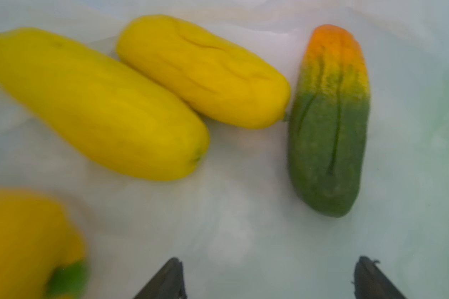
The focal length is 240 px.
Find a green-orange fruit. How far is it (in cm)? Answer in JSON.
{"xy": [328, 125], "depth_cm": 15.7}
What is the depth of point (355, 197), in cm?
15.3
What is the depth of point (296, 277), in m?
0.148
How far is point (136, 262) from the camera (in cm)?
13.7
